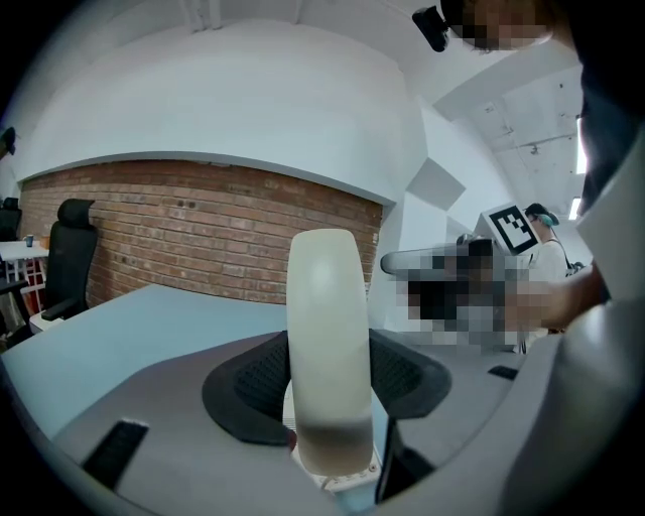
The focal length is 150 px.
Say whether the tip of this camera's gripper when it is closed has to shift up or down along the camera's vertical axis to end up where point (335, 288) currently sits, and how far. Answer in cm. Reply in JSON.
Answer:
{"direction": "up", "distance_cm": 3.5}

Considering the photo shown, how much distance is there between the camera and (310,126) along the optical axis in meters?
0.621

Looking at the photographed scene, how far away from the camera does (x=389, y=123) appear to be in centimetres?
75.9

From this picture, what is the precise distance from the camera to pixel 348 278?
0.291 ft

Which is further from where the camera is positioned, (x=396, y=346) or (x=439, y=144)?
(x=439, y=144)

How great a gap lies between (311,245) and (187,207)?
0.881m

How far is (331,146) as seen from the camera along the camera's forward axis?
66.0 cm

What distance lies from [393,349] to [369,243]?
2.922 feet

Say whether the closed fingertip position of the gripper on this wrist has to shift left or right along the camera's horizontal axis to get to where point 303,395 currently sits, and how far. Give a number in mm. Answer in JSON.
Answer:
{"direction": "left", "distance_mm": 20}

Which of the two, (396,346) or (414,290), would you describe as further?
(414,290)

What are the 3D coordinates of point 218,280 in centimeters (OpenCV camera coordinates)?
(-53.6, 12.0, 67.0)

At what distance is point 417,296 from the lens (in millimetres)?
176

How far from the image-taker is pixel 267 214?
2.379 ft

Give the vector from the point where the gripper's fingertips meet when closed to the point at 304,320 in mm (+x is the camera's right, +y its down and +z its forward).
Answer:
(-19, -18, -29)

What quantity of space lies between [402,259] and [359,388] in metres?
0.140

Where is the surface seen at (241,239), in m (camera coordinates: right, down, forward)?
(-0.413, -0.087, 0.695)

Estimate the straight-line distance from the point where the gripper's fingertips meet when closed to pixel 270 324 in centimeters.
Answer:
54.5

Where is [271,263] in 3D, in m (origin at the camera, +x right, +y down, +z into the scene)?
(-0.271, 0.034, 0.748)

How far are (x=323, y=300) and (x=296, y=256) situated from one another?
0.106 ft

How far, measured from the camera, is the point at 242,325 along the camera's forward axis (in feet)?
1.642

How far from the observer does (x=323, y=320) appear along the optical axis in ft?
0.261

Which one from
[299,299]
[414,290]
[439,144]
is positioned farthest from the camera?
[439,144]

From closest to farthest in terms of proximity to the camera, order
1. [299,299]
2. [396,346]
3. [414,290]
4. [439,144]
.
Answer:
1. [396,346]
2. [299,299]
3. [414,290]
4. [439,144]

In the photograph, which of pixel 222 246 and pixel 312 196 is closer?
pixel 222 246

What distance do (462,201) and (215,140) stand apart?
1.687 metres

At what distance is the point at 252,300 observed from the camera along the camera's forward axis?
28.69 inches

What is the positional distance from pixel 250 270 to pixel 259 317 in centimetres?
25.2
